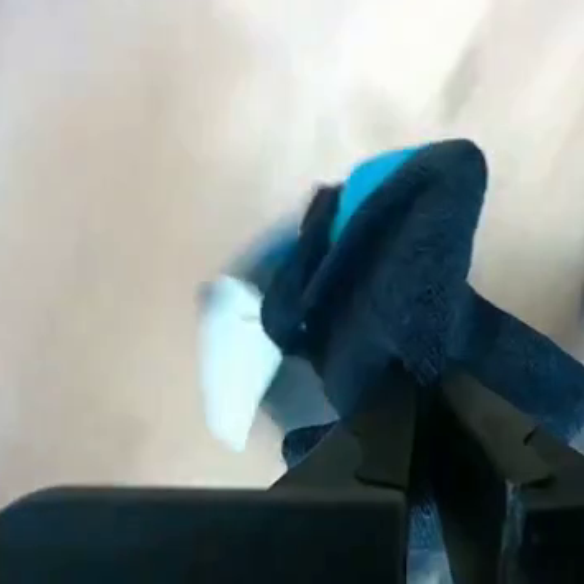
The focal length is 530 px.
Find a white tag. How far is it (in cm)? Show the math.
Pixel: (239, 351)
Opposite edges: (240, 280), (240, 449)
Span in the image = 449 - 280 = 169 px
Actual span ≈ 6.3 cm
Depth = focal length · actual span / span in the image = 530 · 6.3 / 169 = 19.8 cm
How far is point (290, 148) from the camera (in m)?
0.186
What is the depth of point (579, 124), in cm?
18.2
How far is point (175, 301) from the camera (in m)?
0.192
